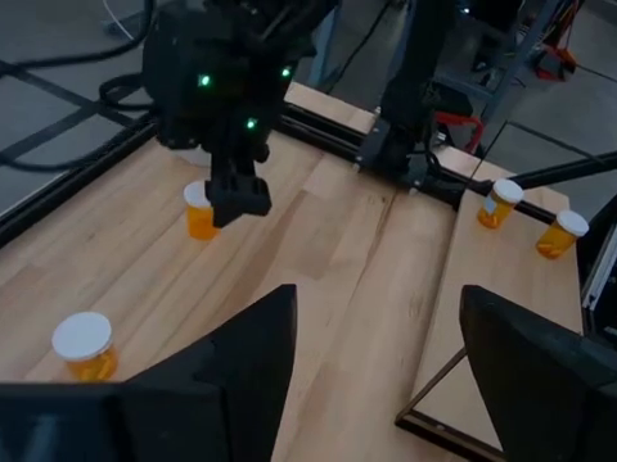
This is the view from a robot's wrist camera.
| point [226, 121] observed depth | 40.1 cm. |
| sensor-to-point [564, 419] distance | 6.1 cm. |
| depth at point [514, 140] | 275.2 cm. |
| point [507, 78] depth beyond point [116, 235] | 172.6 cm. |
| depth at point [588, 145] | 292.9 cm. |
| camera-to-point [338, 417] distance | 43.5 cm. |
